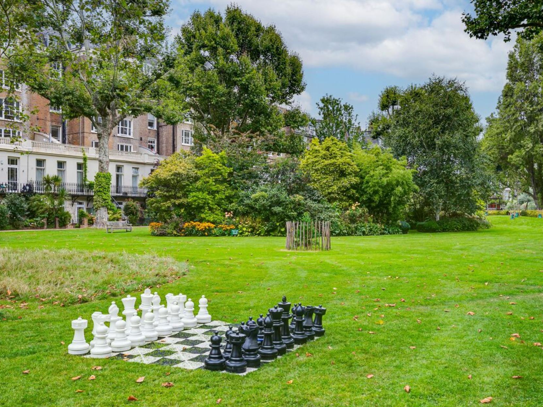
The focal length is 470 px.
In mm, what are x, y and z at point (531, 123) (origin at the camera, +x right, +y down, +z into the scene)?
(25286, -7803, 45739)

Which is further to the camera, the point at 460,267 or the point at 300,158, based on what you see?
the point at 300,158

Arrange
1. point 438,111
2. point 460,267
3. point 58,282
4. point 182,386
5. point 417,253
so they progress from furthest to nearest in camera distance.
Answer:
1. point 438,111
2. point 417,253
3. point 460,267
4. point 58,282
5. point 182,386

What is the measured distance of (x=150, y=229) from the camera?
2915cm

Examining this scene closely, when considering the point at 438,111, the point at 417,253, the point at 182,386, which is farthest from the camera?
the point at 438,111

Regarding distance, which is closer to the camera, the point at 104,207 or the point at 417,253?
the point at 417,253

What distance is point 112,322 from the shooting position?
5.83 meters

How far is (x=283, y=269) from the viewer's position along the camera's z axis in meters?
13.1

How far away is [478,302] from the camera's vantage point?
932 cm

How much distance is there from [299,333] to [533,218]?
4253cm

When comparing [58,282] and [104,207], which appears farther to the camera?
[104,207]

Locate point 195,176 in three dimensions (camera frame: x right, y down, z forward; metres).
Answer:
(-4.51, -1.63, 27.79)

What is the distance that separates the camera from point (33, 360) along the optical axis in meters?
5.56

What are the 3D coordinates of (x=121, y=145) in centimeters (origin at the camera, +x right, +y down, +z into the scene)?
(-1724, -665, 5392)

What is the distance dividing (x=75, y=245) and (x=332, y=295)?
13196mm

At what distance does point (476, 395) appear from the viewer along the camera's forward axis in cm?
469

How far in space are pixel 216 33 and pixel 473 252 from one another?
27.9 meters

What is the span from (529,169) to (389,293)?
4479 cm

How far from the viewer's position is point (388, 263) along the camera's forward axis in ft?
47.0

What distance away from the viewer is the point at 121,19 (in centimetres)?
1027

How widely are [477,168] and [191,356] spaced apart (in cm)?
3077

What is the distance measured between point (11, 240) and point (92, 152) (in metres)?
27.1

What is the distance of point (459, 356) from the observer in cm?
592
